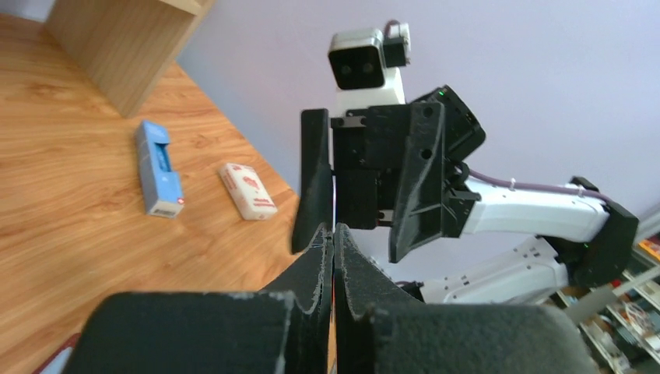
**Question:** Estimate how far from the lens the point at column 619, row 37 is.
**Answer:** approx. 0.610 metres

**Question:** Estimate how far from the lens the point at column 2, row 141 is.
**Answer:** approx. 0.357 metres

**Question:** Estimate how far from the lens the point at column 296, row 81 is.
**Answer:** approx. 0.785 metres

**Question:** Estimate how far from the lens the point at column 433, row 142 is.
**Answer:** approx. 0.233 metres

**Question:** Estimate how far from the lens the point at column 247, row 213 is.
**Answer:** approx. 0.572 metres

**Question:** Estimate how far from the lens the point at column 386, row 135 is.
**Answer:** approx. 0.265 metres

